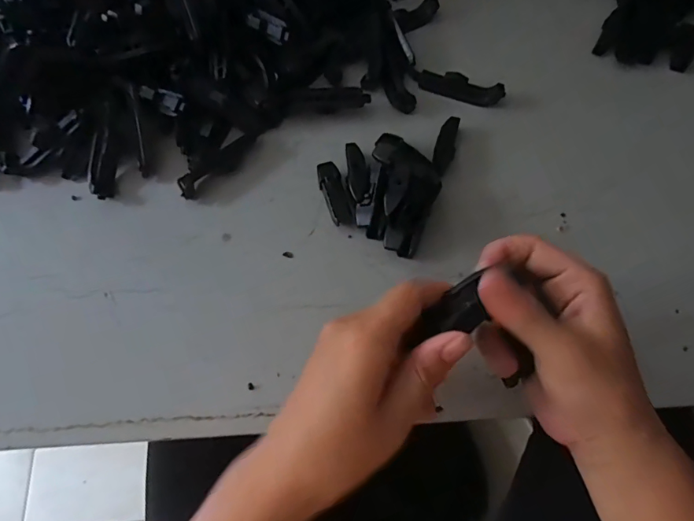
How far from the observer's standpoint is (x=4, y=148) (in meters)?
0.338

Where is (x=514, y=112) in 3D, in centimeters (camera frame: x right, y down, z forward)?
(13.8, -12.2, 37.6)

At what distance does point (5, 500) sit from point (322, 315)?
80.0cm

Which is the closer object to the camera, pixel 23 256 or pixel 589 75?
pixel 23 256

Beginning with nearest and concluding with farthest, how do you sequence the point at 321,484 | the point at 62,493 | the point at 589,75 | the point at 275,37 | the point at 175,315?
the point at 321,484, the point at 175,315, the point at 275,37, the point at 589,75, the point at 62,493

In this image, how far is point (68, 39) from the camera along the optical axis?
32.3 cm

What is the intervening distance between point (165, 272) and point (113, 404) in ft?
0.299

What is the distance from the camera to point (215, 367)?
0.298 metres

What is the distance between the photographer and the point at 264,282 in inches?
12.68

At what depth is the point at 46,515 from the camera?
2.503ft

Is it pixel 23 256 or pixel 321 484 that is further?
pixel 23 256

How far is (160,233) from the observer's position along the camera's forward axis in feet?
1.089

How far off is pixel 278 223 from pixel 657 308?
28.2cm

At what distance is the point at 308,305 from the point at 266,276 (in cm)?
3.8

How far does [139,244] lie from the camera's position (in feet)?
1.077

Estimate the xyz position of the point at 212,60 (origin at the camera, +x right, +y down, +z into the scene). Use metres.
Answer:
(-0.101, -0.151, 0.345)

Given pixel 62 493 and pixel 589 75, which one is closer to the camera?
pixel 589 75

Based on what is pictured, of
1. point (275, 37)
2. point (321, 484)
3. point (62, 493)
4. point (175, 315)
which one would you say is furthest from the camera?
point (62, 493)

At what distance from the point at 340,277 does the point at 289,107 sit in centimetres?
14.6

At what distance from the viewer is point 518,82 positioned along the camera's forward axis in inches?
15.24

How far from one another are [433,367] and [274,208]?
0.185 metres

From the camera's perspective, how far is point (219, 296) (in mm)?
317

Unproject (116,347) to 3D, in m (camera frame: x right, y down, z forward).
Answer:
(-0.152, 0.057, 0.301)
